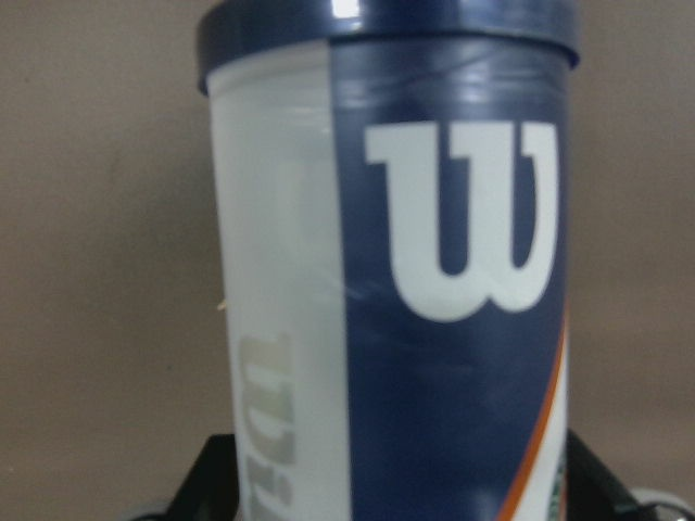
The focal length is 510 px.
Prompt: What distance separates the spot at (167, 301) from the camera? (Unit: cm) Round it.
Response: 16 cm.

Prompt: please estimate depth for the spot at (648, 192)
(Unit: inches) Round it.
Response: 6 in.

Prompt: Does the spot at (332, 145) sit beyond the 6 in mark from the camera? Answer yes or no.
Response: No.

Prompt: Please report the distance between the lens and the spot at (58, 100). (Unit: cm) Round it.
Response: 15 cm.

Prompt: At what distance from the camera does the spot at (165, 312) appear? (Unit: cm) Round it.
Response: 16 cm.

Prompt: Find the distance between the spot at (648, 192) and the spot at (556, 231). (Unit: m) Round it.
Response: 0.07 m.

